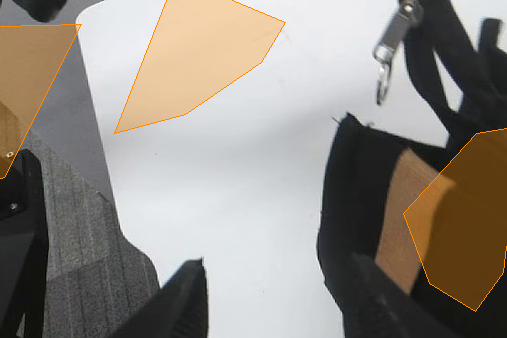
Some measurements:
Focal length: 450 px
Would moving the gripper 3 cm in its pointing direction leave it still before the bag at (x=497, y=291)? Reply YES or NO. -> YES.
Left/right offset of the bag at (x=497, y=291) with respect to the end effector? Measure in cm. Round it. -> Right 10 cm.
